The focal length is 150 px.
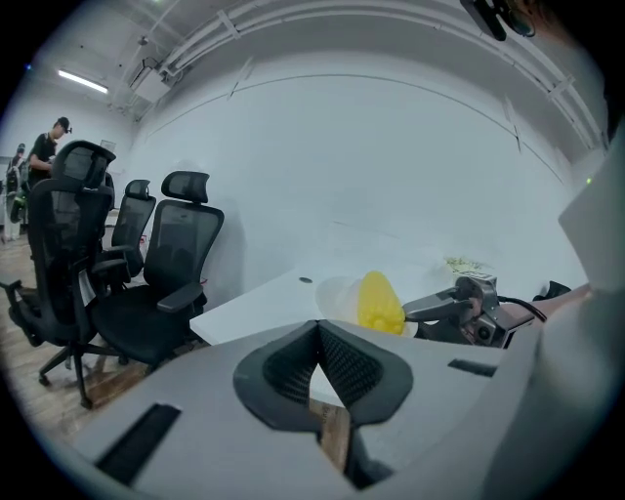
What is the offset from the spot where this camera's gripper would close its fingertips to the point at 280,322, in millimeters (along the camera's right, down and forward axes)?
(-93, 134, 240)

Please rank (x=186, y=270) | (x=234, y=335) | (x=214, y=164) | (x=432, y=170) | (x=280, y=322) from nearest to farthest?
(x=234, y=335) → (x=280, y=322) → (x=432, y=170) → (x=186, y=270) → (x=214, y=164)

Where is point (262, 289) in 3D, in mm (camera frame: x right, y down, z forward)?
(-187, 145, 507)

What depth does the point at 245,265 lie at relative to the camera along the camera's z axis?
93.0cm

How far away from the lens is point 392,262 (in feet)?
2.342

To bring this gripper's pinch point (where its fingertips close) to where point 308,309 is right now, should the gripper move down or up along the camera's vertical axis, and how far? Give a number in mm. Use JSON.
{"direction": "down", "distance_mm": 138}

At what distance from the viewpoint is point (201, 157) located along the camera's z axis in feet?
3.343

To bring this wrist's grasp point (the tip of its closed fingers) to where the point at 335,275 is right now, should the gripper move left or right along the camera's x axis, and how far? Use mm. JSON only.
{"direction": "right", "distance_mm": 109}

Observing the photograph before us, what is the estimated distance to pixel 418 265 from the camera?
0.681 m

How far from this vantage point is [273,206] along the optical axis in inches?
33.72

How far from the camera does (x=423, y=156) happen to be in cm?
63.5

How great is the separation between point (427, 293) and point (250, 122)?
166.8 centimetres

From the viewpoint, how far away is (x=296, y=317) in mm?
391

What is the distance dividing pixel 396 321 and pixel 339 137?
0.949m

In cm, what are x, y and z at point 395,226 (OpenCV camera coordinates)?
(41.8, -12.1, 70.0)

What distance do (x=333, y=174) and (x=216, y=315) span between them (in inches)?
32.09

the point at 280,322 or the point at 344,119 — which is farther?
the point at 344,119

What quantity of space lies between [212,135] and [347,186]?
1.331 metres

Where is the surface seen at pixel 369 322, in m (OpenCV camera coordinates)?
(0.069, 0.091, 0.166)

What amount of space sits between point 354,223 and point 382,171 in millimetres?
326

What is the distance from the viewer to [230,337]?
0.254 meters

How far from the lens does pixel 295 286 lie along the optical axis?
61.0 centimetres

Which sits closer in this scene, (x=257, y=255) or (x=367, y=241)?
(x=367, y=241)

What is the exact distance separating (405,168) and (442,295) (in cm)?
78.3

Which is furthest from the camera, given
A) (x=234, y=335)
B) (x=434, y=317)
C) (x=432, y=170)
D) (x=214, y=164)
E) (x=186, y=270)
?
(x=214, y=164)

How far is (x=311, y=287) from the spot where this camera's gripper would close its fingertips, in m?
0.539

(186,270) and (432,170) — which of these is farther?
(186,270)
